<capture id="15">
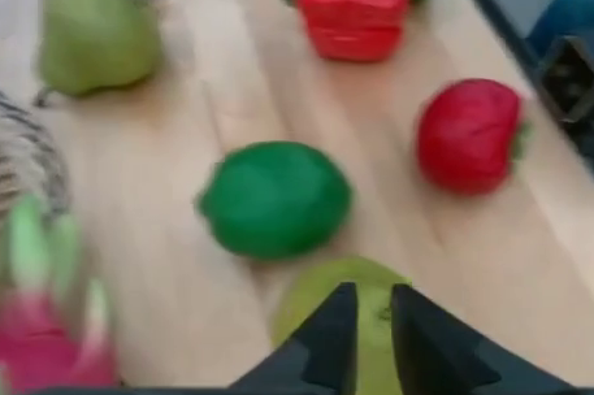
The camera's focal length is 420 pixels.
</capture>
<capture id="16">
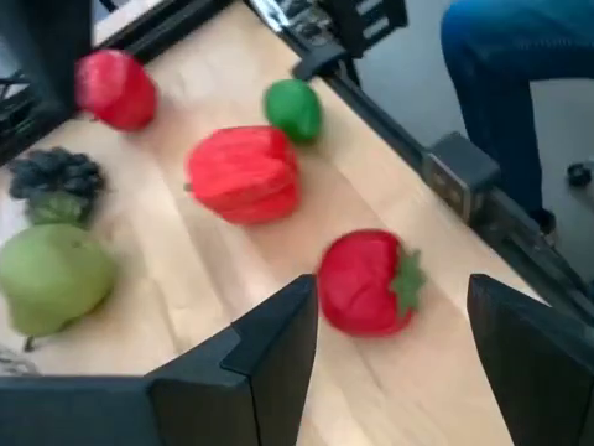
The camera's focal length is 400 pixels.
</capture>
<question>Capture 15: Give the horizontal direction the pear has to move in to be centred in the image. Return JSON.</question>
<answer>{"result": "right"}</answer>
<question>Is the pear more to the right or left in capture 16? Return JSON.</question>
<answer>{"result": "left"}</answer>
